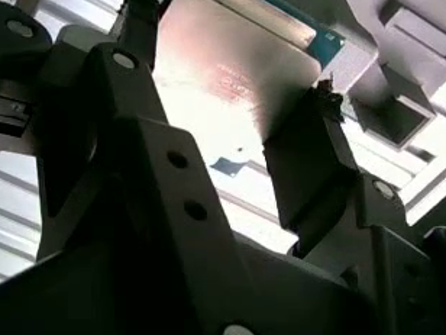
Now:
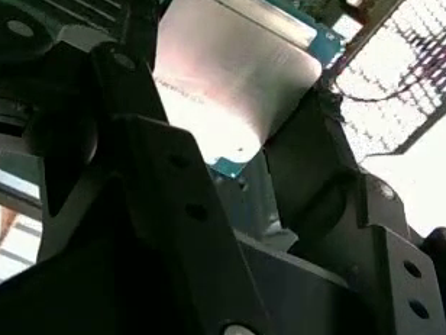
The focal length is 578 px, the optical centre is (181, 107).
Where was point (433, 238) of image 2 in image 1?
on the gripper
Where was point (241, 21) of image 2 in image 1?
moved
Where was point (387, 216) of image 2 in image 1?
on the gripper
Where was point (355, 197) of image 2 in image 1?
on the gripper
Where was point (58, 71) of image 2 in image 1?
on the gripper
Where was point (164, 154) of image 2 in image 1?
on the gripper
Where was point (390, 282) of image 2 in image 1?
on the gripper
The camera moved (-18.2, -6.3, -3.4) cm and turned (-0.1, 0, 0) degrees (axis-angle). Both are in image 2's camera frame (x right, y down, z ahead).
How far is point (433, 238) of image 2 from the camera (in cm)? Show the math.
Same point in image 1: it moves with the camera, so can't triangulate
Depth ≈ 11.0 cm
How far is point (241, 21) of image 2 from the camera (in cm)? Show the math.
Same point in image 1: it moved, so can't triangulate
Depth ≈ 14.1 cm
